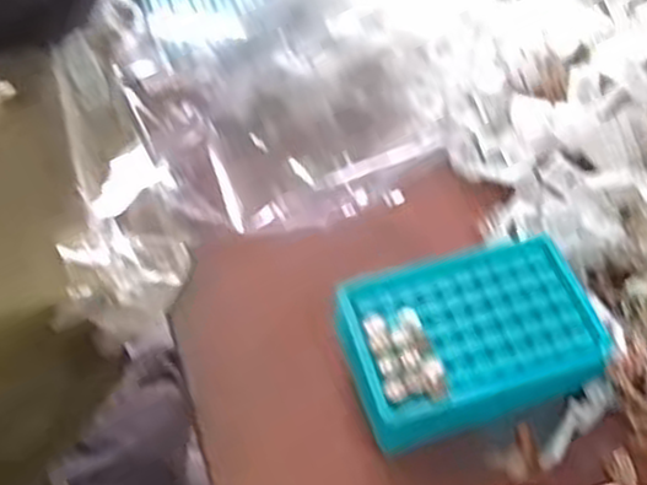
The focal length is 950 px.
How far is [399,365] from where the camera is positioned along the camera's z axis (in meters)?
0.500

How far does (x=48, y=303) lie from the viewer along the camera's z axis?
0.550 m

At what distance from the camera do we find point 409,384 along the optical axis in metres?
0.490

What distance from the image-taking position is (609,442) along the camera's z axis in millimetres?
495

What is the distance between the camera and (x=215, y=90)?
2.278ft

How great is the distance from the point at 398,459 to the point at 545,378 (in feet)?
0.287

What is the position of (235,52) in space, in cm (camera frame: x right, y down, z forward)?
(-6.2, -14.1, 71.3)

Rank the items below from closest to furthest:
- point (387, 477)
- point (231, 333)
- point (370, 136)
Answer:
1. point (387, 477)
2. point (231, 333)
3. point (370, 136)

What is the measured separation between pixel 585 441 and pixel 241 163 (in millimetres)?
310

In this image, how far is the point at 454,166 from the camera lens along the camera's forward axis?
644mm

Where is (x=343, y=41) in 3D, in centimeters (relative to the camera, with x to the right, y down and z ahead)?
(1.7, -15.3, 72.0)

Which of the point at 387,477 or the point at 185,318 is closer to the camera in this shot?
the point at 387,477

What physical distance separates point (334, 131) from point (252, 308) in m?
0.155

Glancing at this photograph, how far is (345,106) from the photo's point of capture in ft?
2.234

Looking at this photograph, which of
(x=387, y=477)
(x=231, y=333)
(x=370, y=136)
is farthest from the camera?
(x=370, y=136)

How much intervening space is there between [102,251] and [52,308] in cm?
4.0

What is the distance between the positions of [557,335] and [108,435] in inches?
25.15

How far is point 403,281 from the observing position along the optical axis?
1.803 feet

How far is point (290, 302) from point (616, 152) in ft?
0.737

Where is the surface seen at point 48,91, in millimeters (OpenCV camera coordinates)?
(-177, -101, 661)

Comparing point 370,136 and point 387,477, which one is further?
point 370,136

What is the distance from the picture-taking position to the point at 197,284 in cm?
59.2

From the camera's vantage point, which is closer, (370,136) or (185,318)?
(185,318)
